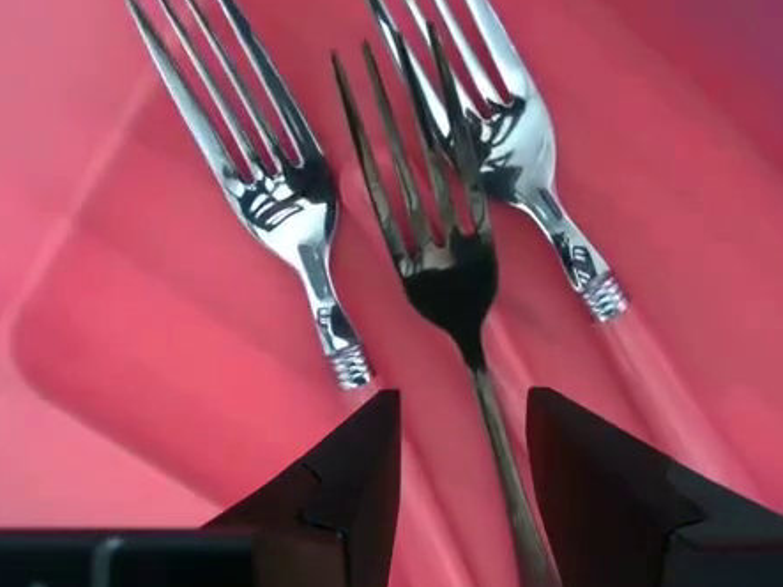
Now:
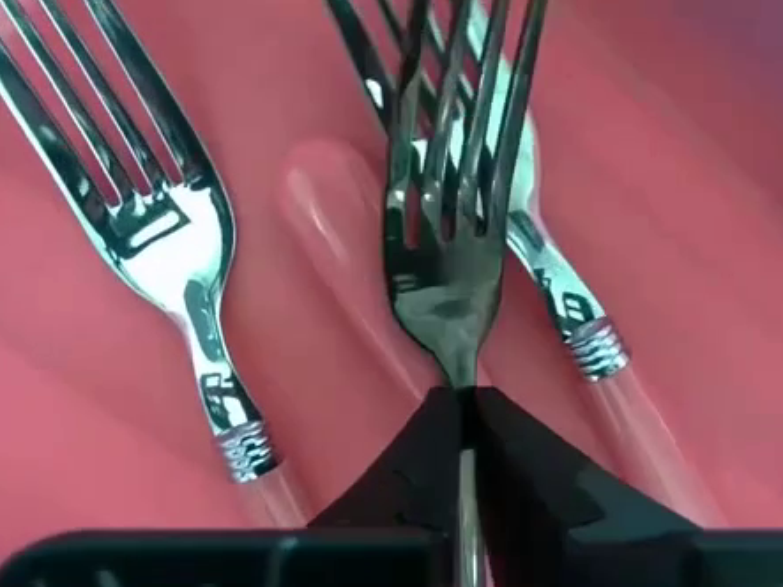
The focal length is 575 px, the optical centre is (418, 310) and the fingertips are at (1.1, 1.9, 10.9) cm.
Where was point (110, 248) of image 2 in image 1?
[247, 217]
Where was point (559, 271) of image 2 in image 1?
[574, 234]
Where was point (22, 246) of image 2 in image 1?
[187, 215]
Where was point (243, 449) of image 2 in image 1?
[346, 366]
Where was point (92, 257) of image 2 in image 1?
[236, 223]
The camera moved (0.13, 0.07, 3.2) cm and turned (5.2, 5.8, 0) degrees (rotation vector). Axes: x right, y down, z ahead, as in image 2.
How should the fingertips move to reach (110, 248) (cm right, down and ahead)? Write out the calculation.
Match in image 1: (247, 217)
Lens distortion: small
With the camera's turn undone = (247, 217) rotated by (-5.2, -5.8, 0) degrees = (184, 268)
Parallax in x = 184 − 110 = 74 px
Pixels from centre = 184 − 418 = -234 px
Depth = (focal length × move right − pixels from centre × move ahead) ÷ parallax = (575 × 0.13 − (-234) × 3.2) ÷ 74 = (74.75 − (-748.8)) ÷ 74 = 823.55 ÷ 74 = 11.1 cm
Right of the camera = (x − centre x) × depth ÷ focal length = (110 − 418) × 11.1 ÷ 575 = -5.9 cm
Down from the camera = (y − centre y) × depth ÷ focal length = (248 − 310) × 11.1 ÷ 575 = -1.2 cm
Offset = (right, down, depth) − fingertips = (-5.9, -1.2, 11.1) − (1.1, 1.9, 10.9) = (-7.0, -3.1, 0.2) cm
Between the fingers? no
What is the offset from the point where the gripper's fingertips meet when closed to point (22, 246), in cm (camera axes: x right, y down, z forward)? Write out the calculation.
Match in image 1: (187, 215)
Lens distortion: small
With the camera's turn undone = (187, 215) rotated by (-5.2, -5.8, 0) degrees = (119, 265)
Parallax in x = 119 − 22 = 97 px
Pixels from centre = 119 − 418 = -299 px
Depth = (focal length × move right − pixels from centre × move ahead) ÷ parallax = (575 × 0.13 − (-299) × 3.2) ÷ 97 = (74.75 − (-956.8)) ÷ 97 = 1031.55 ÷ 97 = 10.6 cm
Right of the camera = (x − centre x) × depth ÷ focal length = (22 − 418) × 10.6 ÷ 575 = -7.3 cm
Down from the camera = (y − centre y) × depth ÷ focal length = (246 − 310) × 10.6 ÷ 575 = -1.2 cm
Offset = (right, down, depth) − fingertips = (-7.3, -1.2, 10.6) − (1.1, 1.9, 10.9) = (-8.4, -3.1, -0.3) cm
Between the fingers? no
